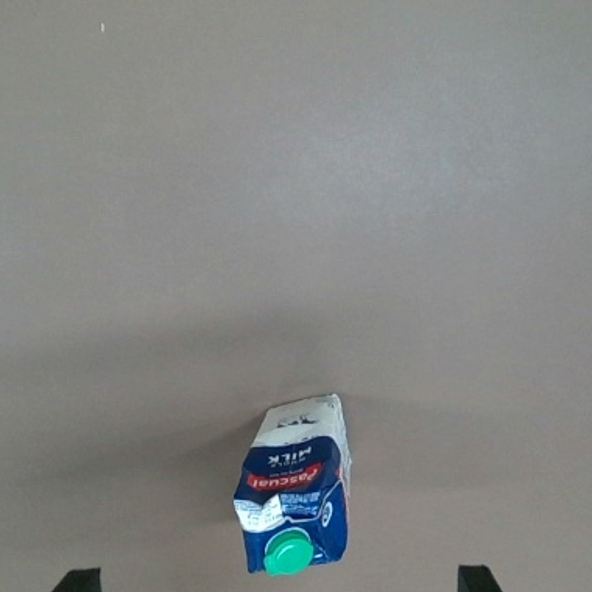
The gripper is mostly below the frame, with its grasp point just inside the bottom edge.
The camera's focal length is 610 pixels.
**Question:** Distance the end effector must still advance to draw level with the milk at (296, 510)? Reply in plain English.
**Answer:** The forward distance from the fingertips along the gripper's pointing direction to the milk at (296, 510) is 9.4 in.

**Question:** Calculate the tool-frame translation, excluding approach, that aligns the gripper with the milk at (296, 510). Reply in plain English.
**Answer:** In the gripper frame, pointing the fingers straight at the milk at (296, 510) calls for a shift of 0.1 in left and 2.8 in down.

